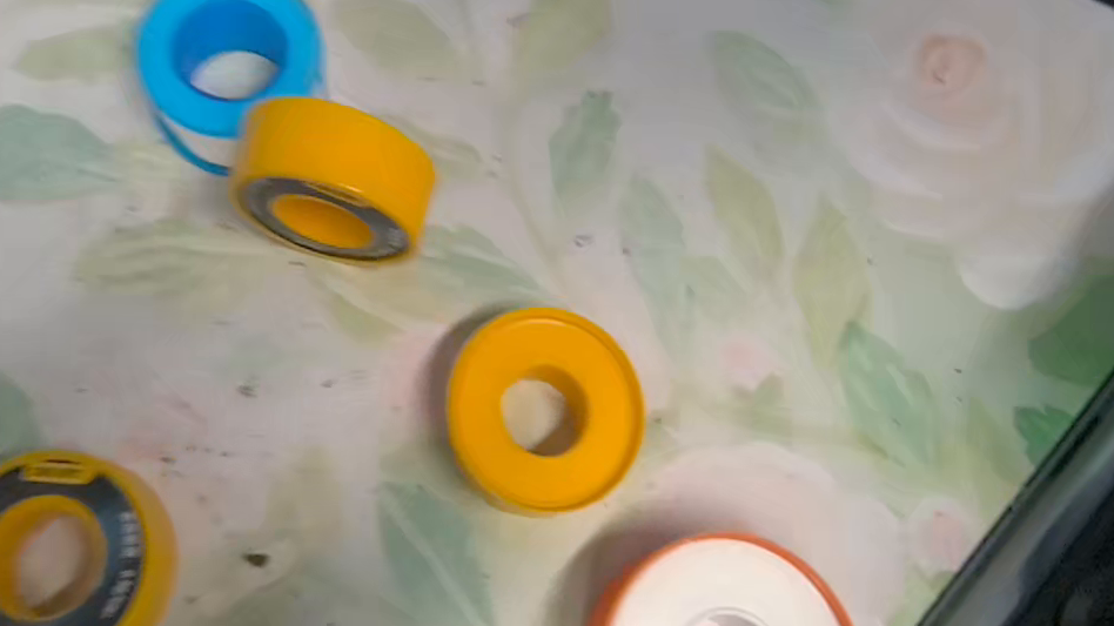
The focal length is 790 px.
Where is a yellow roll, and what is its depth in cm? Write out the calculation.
Location: (330, 177)
Edge pixels: (240, 153), (427, 209)
Size in pixels = sqrt((427 - 240)^2 + (209 - 153)^2) = 195 px
True size: about 5.0 cm
Distance = focal length * true size / size in pixels = 790 * 5.0 / 195 = 20.3 cm
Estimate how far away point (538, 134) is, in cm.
26.4
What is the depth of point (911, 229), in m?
0.28
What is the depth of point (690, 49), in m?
0.28
